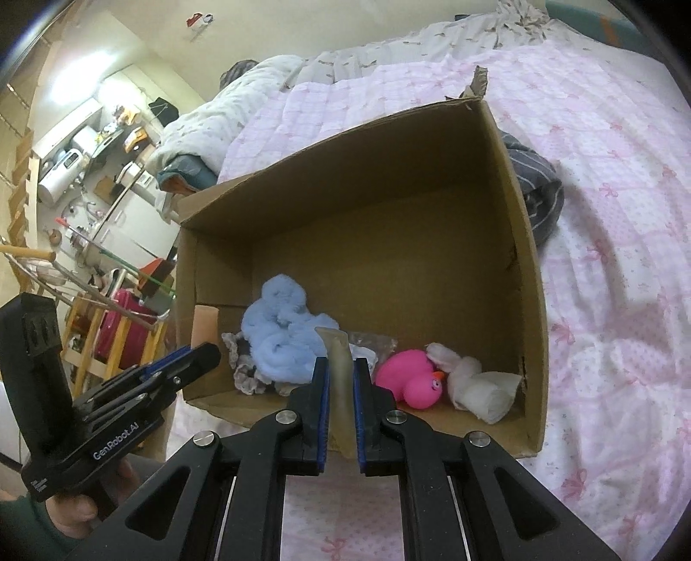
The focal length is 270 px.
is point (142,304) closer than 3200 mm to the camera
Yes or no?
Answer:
Yes
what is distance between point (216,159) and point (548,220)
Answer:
Roughly 620 mm
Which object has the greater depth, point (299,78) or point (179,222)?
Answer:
Point (299,78)
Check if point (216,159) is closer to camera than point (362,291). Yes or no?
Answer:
No
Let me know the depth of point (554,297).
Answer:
Roughly 168 mm
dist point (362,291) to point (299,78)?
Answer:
Roughly 879 mm
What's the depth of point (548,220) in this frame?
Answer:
Roughly 177 mm
